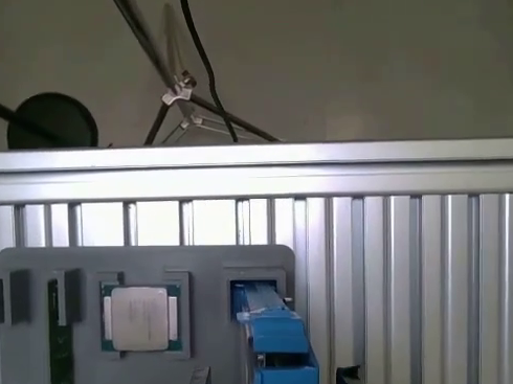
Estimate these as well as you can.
Suppose wrapping paper unrolled sideways across the frame reached the square silver processor chip located at 139,309 first and the blue bracket second. Which edge, right or left, did it start at? Answer in JSON.
Answer: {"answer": "left"}
To swap the blue bracket and the square silver processor chip located at 139,309, which way should someone at the camera slide the blue bracket, right or left? Answer in JSON.
Answer: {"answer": "left"}
